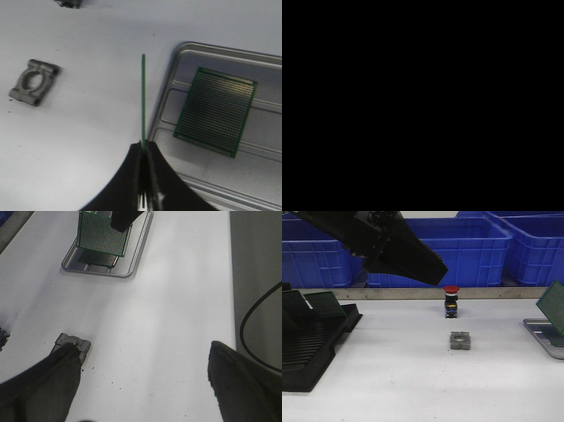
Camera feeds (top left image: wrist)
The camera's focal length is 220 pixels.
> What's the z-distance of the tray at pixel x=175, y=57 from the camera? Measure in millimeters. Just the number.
242
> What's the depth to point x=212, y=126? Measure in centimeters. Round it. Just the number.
22
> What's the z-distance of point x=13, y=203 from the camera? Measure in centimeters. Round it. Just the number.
23
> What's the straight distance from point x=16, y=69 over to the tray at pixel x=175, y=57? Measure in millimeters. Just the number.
204
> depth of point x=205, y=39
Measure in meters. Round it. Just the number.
0.25
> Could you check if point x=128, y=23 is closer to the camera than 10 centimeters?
Nope
